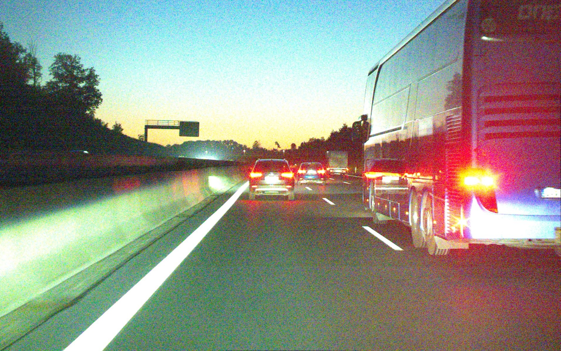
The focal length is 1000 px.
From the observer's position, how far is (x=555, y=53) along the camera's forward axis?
11.8 metres

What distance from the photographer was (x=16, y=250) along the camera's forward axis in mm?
10664

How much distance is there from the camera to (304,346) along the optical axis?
8.13 meters

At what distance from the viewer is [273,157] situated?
37011mm

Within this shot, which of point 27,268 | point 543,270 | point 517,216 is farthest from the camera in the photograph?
point 543,270

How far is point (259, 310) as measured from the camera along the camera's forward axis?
993 cm

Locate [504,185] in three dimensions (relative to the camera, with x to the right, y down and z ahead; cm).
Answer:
(263, 16, 1165)

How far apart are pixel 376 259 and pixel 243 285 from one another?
3.62m

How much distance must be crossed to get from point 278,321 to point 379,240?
375 inches

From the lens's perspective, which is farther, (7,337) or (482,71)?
(482,71)

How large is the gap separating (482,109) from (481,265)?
9.40ft

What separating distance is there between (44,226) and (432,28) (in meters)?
8.07

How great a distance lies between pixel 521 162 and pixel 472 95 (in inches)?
61.5

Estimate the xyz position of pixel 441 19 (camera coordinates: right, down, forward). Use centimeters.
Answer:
(262, -244, 1613)

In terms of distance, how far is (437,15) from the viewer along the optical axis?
16.3 m

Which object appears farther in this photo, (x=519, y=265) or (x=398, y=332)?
(x=519, y=265)

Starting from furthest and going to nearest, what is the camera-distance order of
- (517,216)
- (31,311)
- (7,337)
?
(517,216), (31,311), (7,337)

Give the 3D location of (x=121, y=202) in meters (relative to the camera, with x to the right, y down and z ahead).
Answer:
(-2.79, 0.55, 17.81)

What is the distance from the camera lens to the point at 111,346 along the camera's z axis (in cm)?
801

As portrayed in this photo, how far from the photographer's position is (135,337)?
8.50 meters

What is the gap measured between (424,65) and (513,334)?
946cm

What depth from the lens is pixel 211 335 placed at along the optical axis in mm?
8624
